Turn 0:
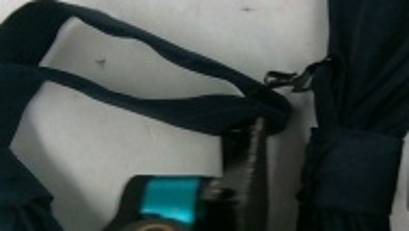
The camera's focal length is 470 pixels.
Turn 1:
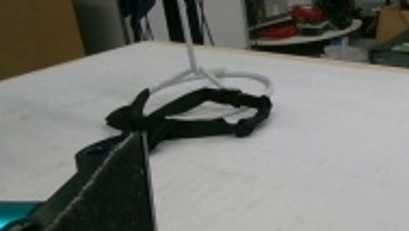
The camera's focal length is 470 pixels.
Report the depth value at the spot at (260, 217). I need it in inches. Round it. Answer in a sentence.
Along the camera's viewing axis, the spot at (260, 217) is 10 inches out.

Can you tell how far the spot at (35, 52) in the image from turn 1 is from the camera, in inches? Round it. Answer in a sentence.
The spot at (35, 52) in the image from turn 1 sits 82 inches from the camera.

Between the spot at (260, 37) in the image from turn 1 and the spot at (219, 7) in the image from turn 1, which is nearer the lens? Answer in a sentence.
Checking the spot at (219, 7) in the image from turn 1 against the spot at (260, 37) in the image from turn 1, the one with less depth is the spot at (219, 7) in the image from turn 1.

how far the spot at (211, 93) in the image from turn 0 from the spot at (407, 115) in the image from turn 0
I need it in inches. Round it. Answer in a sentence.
The vector from the spot at (211, 93) in the image from turn 0 to the spot at (407, 115) in the image from turn 0 has a length of 2 inches.

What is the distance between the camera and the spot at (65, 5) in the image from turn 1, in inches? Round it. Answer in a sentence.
The spot at (65, 5) in the image from turn 1 lies at roughly 84 inches from the camera.

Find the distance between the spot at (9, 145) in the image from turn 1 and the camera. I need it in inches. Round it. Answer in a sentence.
From the lens, the spot at (9, 145) in the image from turn 1 is about 17 inches away.

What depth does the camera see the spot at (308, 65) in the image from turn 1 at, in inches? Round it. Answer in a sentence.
The spot at (308, 65) in the image from turn 1 has a depth from the camera of 21 inches.

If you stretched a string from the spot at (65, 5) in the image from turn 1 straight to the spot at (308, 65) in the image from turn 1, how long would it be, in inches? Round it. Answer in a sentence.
Measured in 3D, the distance from the spot at (65, 5) in the image from turn 1 to the spot at (308, 65) in the image from turn 1 is 70 inches.

